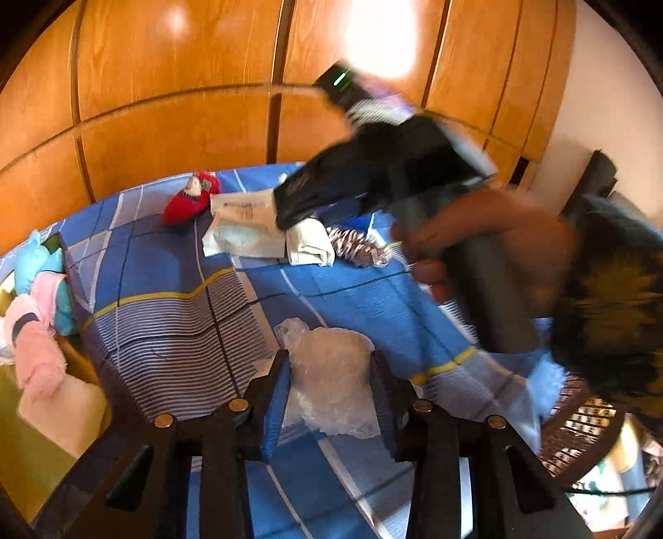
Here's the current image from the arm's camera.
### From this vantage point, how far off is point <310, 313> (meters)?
0.208 metres

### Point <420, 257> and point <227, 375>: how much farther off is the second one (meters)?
0.022 metres

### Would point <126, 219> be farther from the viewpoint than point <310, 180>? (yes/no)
yes

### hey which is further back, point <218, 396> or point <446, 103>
point <446, 103>

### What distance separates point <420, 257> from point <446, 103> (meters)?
0.690 metres

